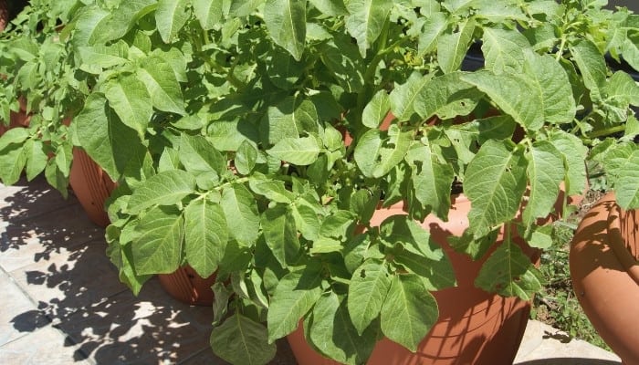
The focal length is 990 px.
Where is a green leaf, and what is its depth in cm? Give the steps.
Location: (494, 185)
Endpoints: (479, 237), (504, 141)
Span in the image = √((504 − 479)² + (237 − 141)²) = 99 px
Physical span ≈ 10.5 cm
Depth = focal length × physical span ÷ span in the image = 990 × 10.5 ÷ 99 = 105.0 cm
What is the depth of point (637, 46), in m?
1.184
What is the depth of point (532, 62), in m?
1.090
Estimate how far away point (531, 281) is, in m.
1.182
